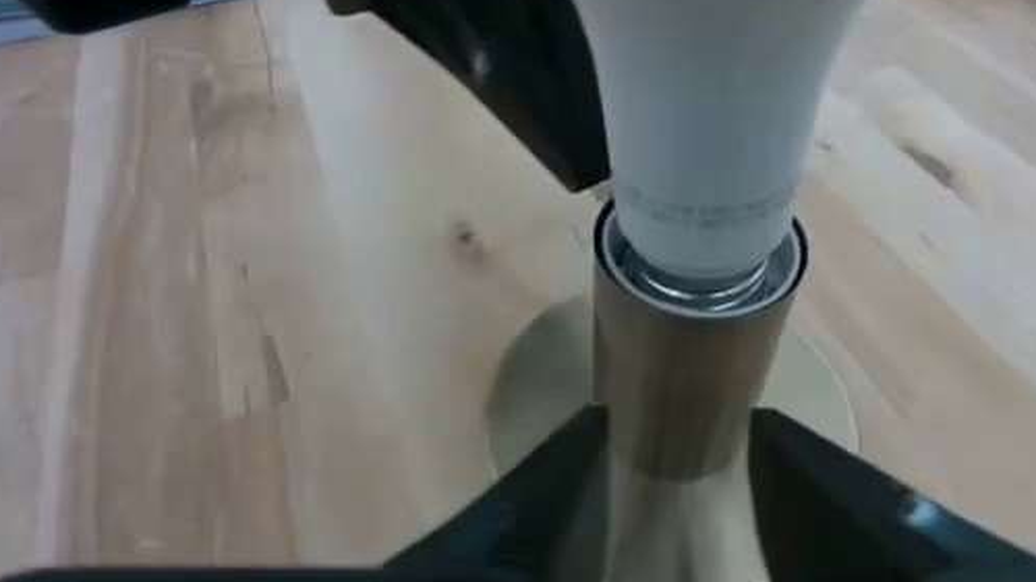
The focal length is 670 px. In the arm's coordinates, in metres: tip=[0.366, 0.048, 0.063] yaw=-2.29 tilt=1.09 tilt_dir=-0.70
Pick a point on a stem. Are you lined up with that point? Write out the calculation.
Stem: at (688, 394)
Where the gripper would land if it went straight down: (670, 571)
Gap right in the image ≈ 0.003 m
Gap up in the image ≈ 0.020 m
Image right, in the arm's axes = (cos(yaw), sin(yaw)) = (cos(-2.29), sin(-2.29)) = (-0.659, -0.752)
Image up, in the arm's axes = (-sin(yaw), cos(yaw)) = (0.752, -0.659)
Move = gap right · image right + gap up · image up = 0.003 · (-0.659, -0.752) + 0.020 · (0.752, -0.659) = (0.013, -0.015) m
Goal = tip + move = (0.366, 0.048) + (0.013, -0.015) = (0.379, 0.033) m
Length of the move = √(0.013² + (-0.015)²) = 0.01985 m
Lined up (within 0.02 m)? 0.01985 < 0.02, so yes
